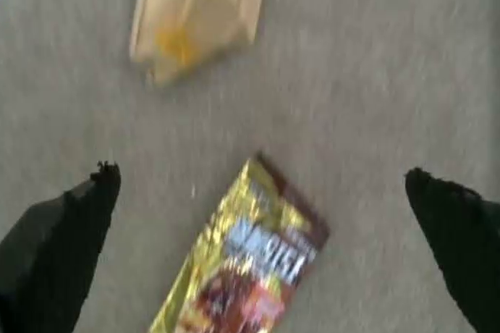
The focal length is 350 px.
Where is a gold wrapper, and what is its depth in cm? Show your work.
Position in the image: (229, 294)
Endpoints: (176, 276), (269, 332)
Size in pixels = √((269 − 176)² + (332 − 276)²) = 109 px
Actual size ≈ 7.0 cm
Depth = focal length × actual size ÷ size in pixels = 350 × 7.0 ÷ 109 = 22.5 cm
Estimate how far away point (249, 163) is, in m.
0.236
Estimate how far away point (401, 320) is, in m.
0.262
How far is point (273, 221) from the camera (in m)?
0.243
